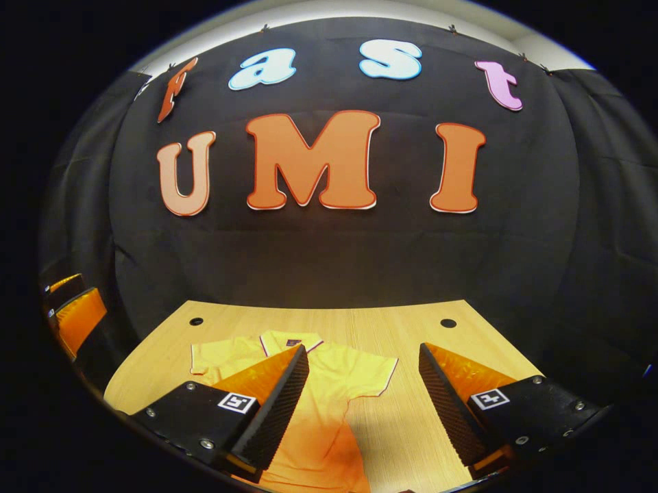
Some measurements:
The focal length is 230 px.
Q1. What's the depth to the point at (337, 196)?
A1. 55.3 centimeters

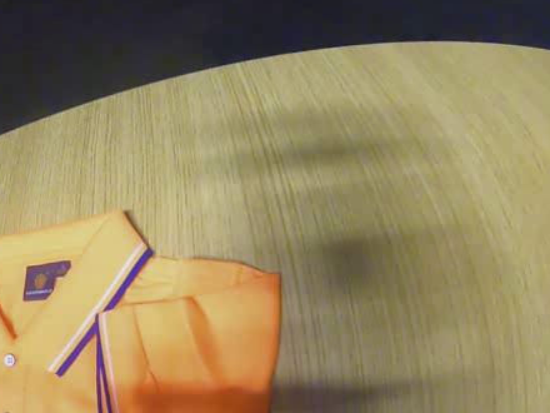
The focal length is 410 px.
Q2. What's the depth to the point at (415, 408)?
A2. 17.8 centimeters

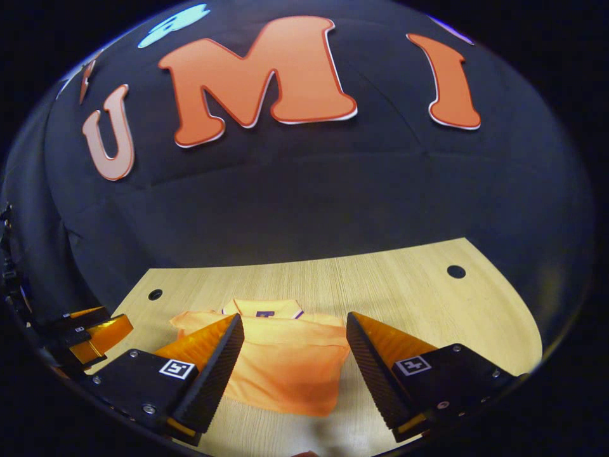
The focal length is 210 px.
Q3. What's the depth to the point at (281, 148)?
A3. 35.2 centimeters

